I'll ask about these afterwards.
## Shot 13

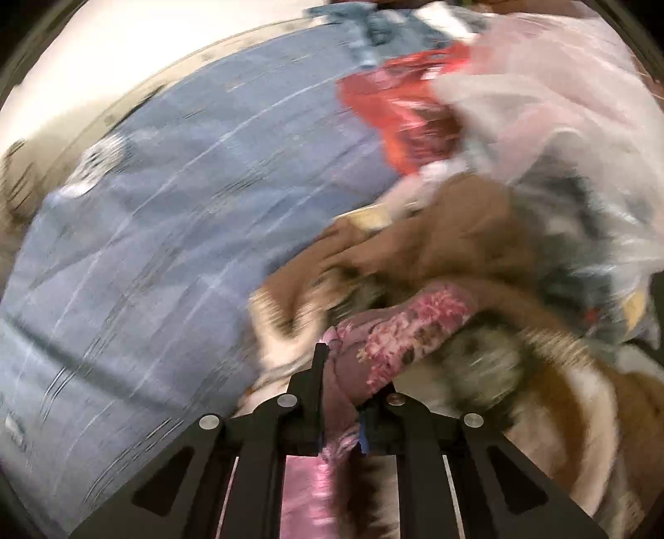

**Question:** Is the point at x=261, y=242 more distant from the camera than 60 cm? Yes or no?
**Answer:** no

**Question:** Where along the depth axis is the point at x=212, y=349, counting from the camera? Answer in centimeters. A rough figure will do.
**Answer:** The depth is 27 cm.

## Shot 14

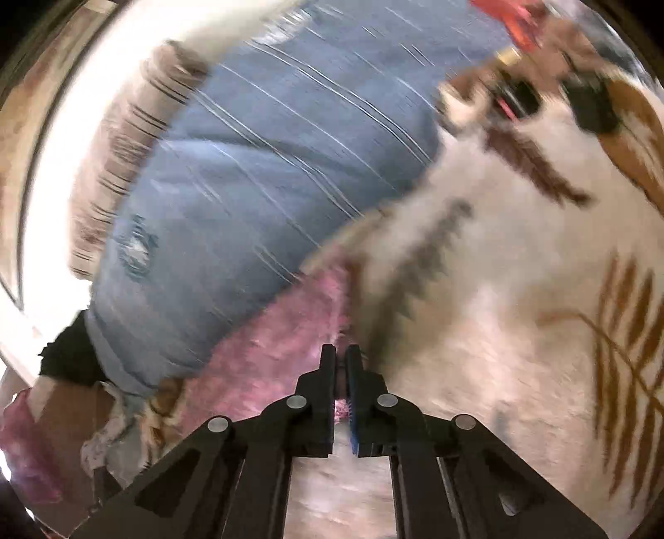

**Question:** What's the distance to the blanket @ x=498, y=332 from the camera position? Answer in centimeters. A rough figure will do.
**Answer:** Its depth is about 13 cm.

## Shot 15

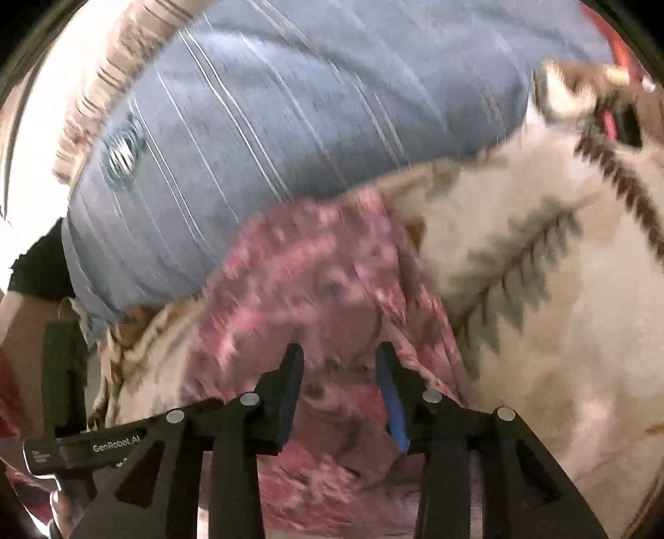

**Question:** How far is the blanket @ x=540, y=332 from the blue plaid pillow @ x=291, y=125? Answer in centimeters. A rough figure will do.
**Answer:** Best guess: 31 cm.

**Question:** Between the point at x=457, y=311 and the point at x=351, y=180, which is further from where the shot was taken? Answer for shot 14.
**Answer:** The point at x=351, y=180 is deeper.

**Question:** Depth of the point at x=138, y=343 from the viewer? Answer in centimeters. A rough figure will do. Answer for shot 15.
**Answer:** The point at x=138, y=343 sits about 42 cm away.

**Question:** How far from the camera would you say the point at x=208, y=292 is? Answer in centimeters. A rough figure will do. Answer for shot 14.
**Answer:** The camera is 44 cm from the point at x=208, y=292.

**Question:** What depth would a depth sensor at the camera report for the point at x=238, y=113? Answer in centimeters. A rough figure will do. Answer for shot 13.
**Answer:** About 29 cm.

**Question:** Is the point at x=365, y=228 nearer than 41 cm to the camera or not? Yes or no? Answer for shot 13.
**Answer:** yes

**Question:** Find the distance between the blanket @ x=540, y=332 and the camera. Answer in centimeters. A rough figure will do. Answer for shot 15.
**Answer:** Maybe 8 cm.

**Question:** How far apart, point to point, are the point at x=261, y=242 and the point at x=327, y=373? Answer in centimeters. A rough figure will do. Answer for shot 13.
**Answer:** The distance is about 26 cm.

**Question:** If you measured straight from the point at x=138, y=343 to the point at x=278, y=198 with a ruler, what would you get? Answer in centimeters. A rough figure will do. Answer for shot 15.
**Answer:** My estimate is 43 cm.

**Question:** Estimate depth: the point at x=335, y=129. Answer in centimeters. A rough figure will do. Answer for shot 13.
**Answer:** Maybe 35 cm.

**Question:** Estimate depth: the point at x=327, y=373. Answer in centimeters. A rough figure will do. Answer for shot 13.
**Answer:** It's 9 cm away.

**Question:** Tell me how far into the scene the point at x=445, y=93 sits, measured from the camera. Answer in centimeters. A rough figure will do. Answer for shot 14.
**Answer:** Depth: 30 cm.

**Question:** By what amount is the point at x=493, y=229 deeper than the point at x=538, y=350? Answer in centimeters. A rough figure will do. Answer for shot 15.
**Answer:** The point at x=493, y=229 is farther by 6 cm.

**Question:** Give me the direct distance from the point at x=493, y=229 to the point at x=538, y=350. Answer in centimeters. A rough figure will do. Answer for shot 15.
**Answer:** Roughly 9 cm.

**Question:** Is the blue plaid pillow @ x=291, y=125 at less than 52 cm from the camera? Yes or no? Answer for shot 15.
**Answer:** yes

